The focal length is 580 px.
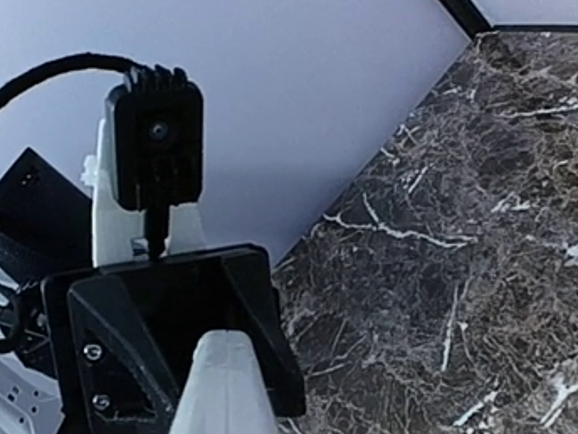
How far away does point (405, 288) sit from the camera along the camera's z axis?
21.46 inches

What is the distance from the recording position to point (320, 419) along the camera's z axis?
50.6 cm

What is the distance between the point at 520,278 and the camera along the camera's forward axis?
44.5 centimetres

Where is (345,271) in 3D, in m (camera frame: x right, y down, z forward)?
(0.063, 0.061, 0.643)

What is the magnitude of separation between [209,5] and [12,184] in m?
0.510

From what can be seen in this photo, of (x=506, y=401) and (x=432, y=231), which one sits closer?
(x=506, y=401)

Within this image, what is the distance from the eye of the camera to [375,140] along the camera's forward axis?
2.703 ft

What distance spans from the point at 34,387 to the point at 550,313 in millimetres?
498

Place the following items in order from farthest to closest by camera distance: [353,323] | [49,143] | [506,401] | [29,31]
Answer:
[49,143], [29,31], [353,323], [506,401]

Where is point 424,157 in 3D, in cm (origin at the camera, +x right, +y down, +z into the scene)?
(16.3, -7.0, 67.6)

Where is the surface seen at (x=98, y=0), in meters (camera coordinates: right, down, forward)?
(-0.238, -0.276, 0.668)

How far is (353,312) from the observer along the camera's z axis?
583mm

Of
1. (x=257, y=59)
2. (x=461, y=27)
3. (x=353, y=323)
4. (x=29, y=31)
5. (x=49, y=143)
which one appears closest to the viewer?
(x=353, y=323)

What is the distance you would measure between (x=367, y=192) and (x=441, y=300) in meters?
0.252

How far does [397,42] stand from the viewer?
2.620 ft

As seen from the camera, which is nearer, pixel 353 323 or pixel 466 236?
pixel 466 236

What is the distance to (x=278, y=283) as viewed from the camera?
0.747m

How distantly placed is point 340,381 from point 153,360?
380 millimetres

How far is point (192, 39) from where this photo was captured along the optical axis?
2.347 feet

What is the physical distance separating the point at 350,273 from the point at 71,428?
35.1 cm

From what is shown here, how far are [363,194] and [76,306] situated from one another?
0.562m

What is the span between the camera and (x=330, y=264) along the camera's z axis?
2.228 ft

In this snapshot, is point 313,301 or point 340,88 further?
point 340,88
